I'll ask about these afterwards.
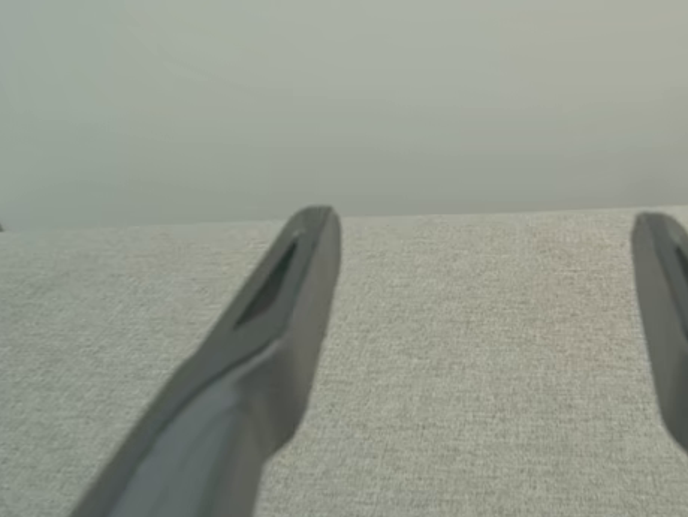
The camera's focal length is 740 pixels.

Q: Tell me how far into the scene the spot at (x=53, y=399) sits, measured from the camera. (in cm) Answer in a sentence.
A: That's 34.2 centimeters.
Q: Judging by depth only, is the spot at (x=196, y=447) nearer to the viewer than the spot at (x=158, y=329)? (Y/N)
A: Y
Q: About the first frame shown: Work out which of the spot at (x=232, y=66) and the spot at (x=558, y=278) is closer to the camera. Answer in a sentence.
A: The closer one is the spot at (x=558, y=278).
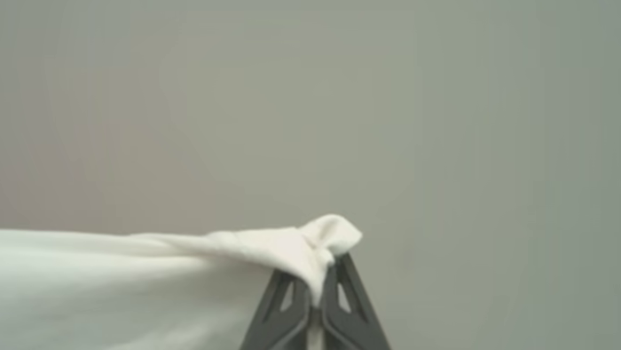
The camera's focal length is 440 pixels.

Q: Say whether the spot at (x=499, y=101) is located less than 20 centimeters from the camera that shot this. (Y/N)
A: N
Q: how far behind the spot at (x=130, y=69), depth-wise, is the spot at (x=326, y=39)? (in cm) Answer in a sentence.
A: Depth difference is 4.9 centimeters.
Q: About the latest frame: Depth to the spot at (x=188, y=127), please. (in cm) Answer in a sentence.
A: It's roughly 21.7 centimeters from the lens.
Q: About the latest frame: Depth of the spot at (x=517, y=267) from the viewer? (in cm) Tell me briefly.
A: Around 21.5 centimeters.
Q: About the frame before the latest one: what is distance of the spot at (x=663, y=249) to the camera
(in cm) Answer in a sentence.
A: It's about 9.3 centimeters away.
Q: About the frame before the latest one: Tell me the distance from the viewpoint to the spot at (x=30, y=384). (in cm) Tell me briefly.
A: Roughly 35.3 centimeters.
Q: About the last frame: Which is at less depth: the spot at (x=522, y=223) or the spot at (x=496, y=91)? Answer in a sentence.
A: Pretty sure it's the spot at (x=522, y=223).
